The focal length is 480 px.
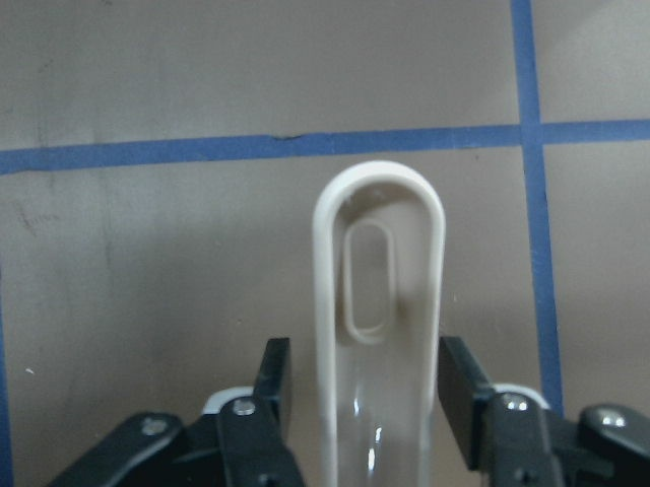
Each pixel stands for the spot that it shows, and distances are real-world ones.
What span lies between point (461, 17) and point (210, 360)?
0.616 ft

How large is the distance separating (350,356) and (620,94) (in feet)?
0.568

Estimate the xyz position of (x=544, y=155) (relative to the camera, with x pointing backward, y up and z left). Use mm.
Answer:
(-216, 39, -96)

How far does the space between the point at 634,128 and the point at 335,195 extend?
145 millimetres

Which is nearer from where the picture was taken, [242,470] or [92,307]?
[242,470]

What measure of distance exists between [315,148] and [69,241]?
0.360 feet

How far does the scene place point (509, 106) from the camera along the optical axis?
21.5 cm

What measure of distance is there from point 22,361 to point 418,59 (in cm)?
21.2

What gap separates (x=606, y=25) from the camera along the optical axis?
0.723 ft

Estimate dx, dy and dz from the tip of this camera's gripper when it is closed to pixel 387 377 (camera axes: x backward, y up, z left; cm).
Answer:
(-3.6, -1.7, -1.1)

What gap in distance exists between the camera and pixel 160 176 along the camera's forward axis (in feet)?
0.658

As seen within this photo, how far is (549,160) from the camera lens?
216mm

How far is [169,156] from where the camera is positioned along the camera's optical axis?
0.659ft

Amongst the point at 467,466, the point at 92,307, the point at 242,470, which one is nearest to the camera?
the point at 242,470

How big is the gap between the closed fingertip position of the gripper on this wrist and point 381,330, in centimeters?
4.2

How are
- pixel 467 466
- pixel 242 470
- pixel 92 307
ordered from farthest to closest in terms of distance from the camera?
pixel 92 307, pixel 467 466, pixel 242 470

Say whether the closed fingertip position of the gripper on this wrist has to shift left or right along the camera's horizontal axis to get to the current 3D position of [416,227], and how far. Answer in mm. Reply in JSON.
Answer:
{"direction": "right", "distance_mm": 25}

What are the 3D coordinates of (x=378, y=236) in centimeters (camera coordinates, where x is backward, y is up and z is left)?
(-20.7, 0.2, -2.0)

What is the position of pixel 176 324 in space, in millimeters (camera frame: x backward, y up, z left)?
(-200, -35, 66)

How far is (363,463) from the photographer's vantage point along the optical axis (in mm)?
199

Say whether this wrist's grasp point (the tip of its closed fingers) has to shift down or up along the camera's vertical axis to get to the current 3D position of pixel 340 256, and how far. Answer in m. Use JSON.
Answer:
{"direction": "up", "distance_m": 0.033}

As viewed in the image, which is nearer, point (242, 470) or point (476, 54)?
point (242, 470)

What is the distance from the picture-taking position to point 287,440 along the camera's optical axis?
0.203 m

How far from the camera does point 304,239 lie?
0.205 m

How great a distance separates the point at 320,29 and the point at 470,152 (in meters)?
0.086

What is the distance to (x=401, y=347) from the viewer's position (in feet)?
0.647
